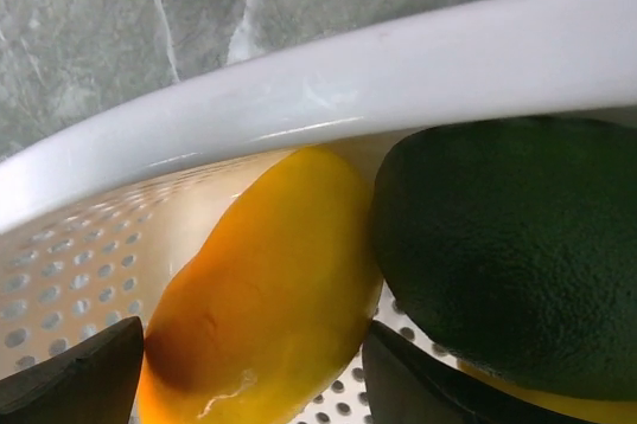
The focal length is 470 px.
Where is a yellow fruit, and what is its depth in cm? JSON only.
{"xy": [261, 320], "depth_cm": 11.6}
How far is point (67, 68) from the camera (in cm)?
17.6
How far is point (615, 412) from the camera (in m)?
0.105
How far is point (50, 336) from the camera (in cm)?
16.1
